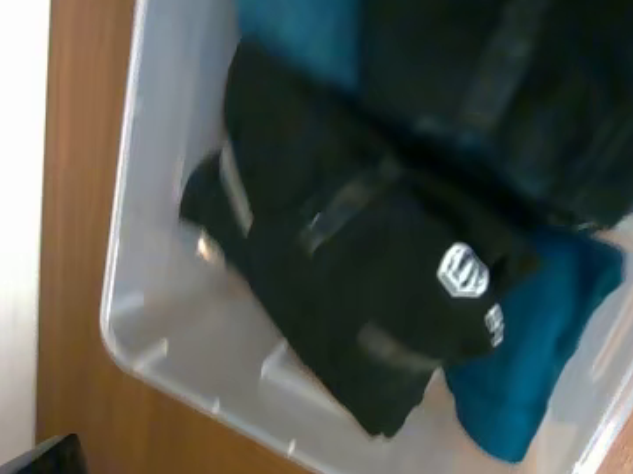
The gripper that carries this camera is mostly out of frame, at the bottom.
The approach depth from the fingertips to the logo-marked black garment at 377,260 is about 6.6 in.
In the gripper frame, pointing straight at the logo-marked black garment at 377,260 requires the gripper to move down.
